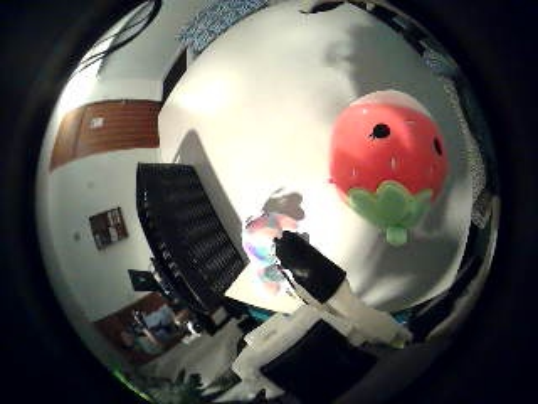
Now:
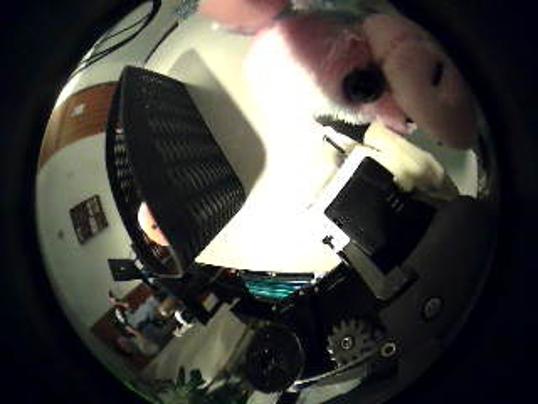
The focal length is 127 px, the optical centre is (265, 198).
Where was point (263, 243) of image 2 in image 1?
[256, 291]
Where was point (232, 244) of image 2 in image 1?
[237, 287]
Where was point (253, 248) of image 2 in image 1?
[250, 292]
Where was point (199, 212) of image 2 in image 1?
[215, 288]
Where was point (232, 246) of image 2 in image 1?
[237, 288]
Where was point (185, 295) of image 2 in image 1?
[198, 310]
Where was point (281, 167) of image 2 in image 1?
hidden
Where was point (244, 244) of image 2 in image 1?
[244, 289]
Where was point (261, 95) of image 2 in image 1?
[250, 210]
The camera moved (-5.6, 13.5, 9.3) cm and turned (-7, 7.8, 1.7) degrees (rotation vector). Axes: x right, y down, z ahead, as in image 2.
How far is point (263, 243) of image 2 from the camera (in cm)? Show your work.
In image 1: (256, 291)
Lens distortion: too large to triangulate
Depth: about 22.6 cm
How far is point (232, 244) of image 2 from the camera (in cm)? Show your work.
In image 1: (237, 287)
Lens distortion: too large to triangulate
Depth: about 25.9 cm
